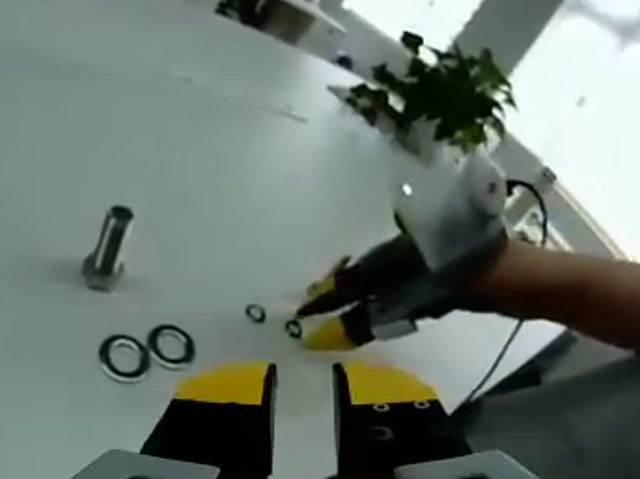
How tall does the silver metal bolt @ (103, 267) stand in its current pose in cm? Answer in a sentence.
It stands 6.9 cm high.

